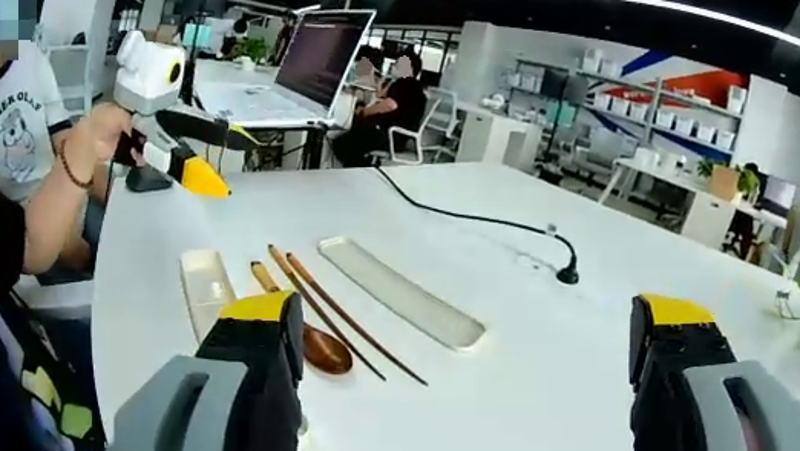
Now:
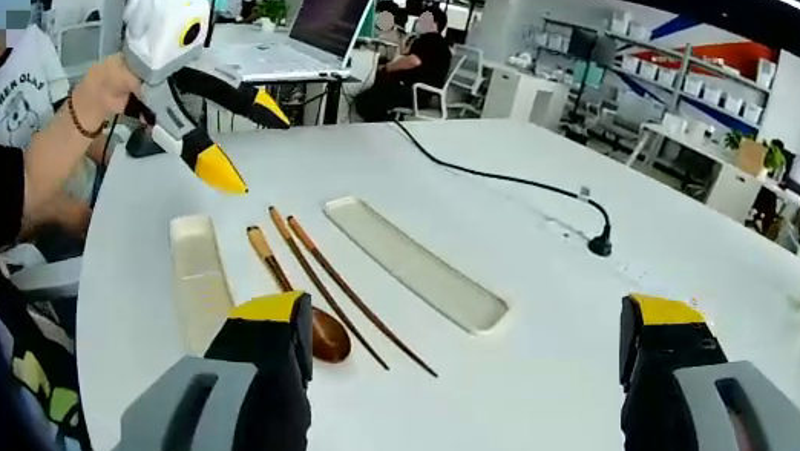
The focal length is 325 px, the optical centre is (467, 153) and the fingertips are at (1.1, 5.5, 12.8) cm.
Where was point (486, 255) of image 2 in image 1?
[464, 286]
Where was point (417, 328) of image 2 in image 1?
[406, 347]
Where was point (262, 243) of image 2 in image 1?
[266, 276]
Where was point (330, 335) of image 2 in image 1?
[334, 352]
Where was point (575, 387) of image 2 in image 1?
[550, 395]
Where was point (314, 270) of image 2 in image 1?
[314, 299]
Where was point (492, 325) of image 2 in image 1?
[472, 344]
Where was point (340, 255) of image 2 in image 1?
[336, 287]
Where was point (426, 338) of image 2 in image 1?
[415, 355]
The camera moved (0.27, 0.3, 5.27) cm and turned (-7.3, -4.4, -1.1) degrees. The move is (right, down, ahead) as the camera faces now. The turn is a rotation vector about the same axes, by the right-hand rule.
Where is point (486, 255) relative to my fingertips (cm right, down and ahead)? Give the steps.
In image 1: (464, 286)
Lens distortion: too large to triangulate
Estimated depth ≈ 36.4 cm
Right of the camera ≈ 2.2 cm
Down from the camera ≈ 11.8 cm
From the fingertips = (right, down, depth) - fingertips = (2.2, 11.8, 36.4) - (1.1, 5.5, 12.8) = (1.1, 6.3, 23.6) cm
Between the fingers? no
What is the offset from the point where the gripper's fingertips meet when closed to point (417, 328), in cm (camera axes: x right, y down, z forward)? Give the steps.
In image 1: (406, 347)
Lens distortion: too large to triangulate
Estimated depth ≈ 24.1 cm
Right of the camera ≈ -4.2 cm
Down from the camera ≈ 14.6 cm
From the fingertips = (right, down, depth) - fingertips = (-4.2, 14.6, 24.1) - (1.1, 5.5, 12.8) = (-5.3, 9.1, 11.3) cm
Between the fingers? no
